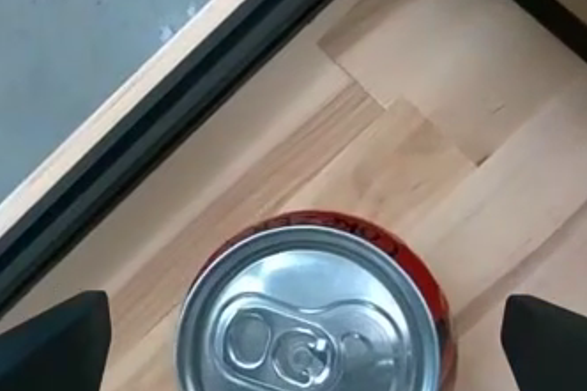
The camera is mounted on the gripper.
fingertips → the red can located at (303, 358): 0.011 metres
